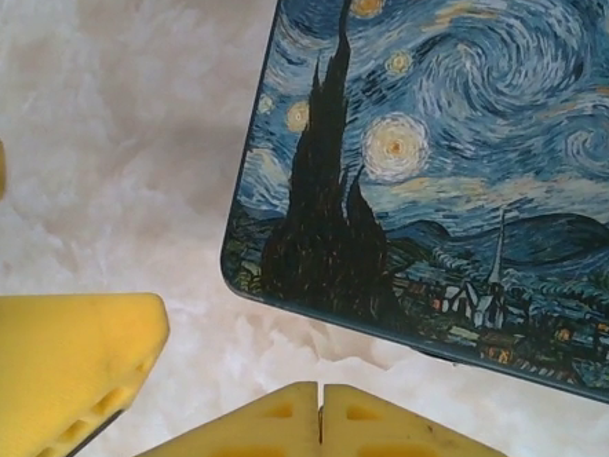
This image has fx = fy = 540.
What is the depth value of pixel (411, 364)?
That's 24.1 cm.
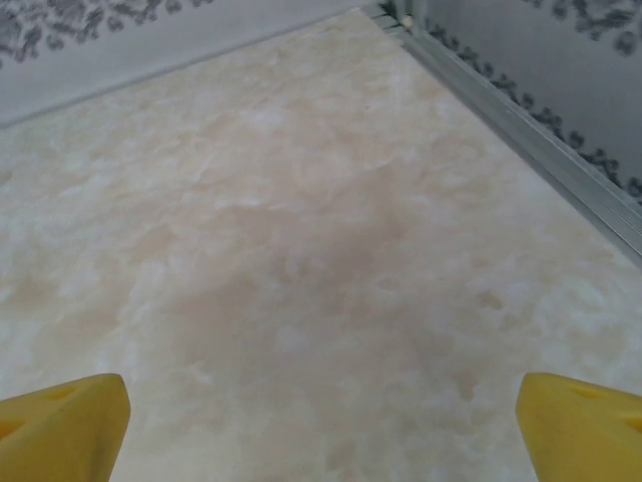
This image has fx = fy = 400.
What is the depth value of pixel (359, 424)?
That's 18.4 cm.
